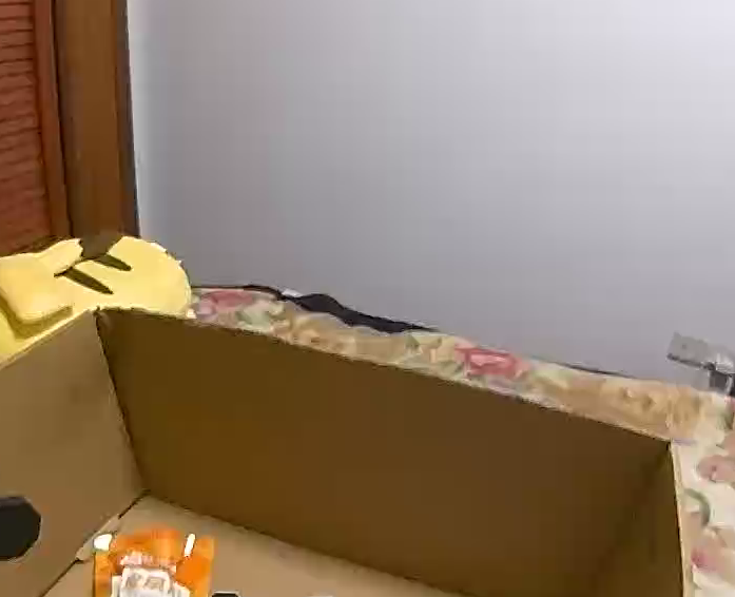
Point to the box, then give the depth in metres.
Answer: (392, 441), 0.31 meters
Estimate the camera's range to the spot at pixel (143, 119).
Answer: roughly 2.12 meters
